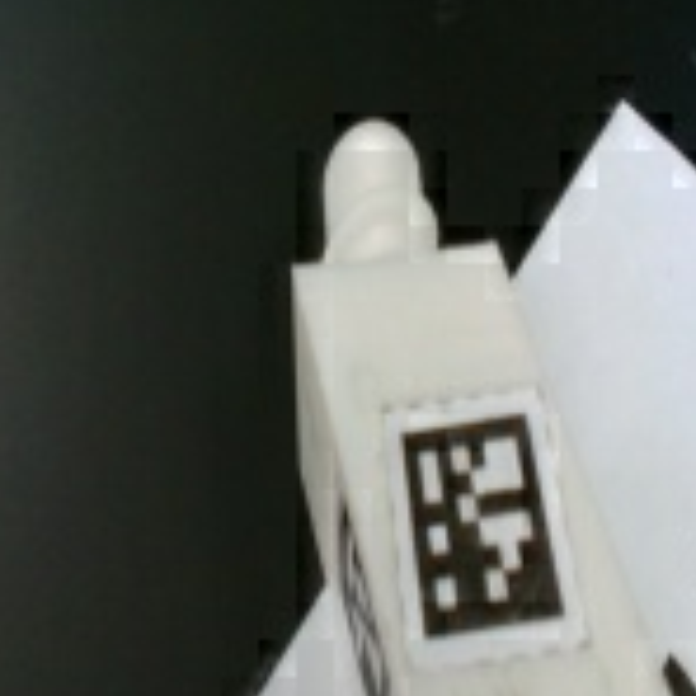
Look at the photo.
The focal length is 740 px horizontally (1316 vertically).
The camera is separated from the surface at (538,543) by 107 millimeters.
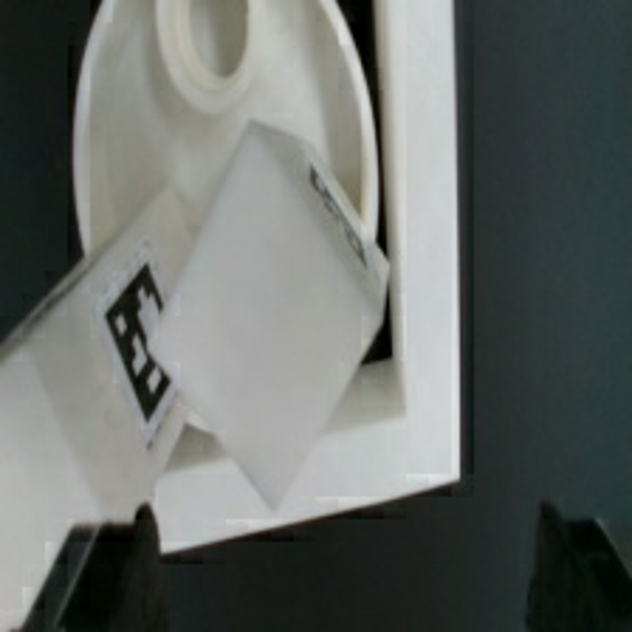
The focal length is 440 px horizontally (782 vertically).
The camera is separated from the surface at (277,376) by 94 millimeters.
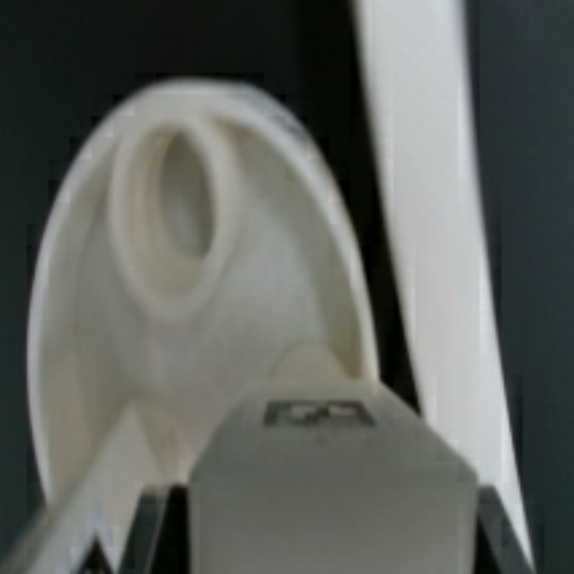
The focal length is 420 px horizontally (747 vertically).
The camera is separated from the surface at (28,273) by 149 millimeters.
